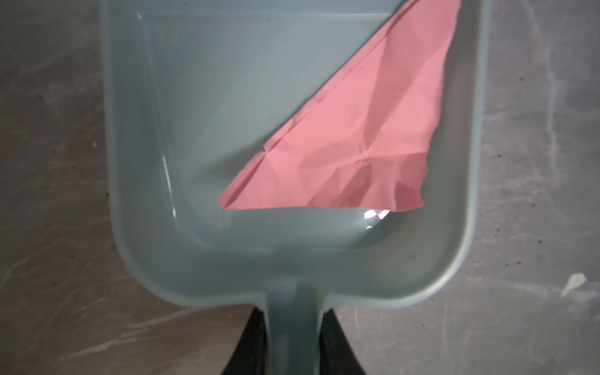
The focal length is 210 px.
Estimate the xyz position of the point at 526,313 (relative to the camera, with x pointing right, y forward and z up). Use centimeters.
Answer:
(11.4, 10.3, -5.9)

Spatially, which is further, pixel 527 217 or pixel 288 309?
pixel 527 217

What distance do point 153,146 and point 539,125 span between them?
161 mm

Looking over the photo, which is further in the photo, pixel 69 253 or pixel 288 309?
pixel 69 253

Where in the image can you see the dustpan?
(136,194)

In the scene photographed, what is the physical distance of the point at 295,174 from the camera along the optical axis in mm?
84

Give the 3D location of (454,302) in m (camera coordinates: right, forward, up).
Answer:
(0.078, 0.102, -0.053)

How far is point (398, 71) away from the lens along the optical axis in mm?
79

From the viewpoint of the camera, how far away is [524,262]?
0.324 ft

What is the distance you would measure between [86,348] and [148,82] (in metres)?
0.124

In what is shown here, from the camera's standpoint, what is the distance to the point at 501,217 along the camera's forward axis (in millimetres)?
95

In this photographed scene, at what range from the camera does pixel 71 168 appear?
0.299 feet

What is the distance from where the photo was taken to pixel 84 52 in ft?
0.277

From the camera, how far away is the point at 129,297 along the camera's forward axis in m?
0.100

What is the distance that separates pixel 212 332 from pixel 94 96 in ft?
0.366

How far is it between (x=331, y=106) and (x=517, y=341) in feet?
0.467

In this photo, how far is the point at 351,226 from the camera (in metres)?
0.090
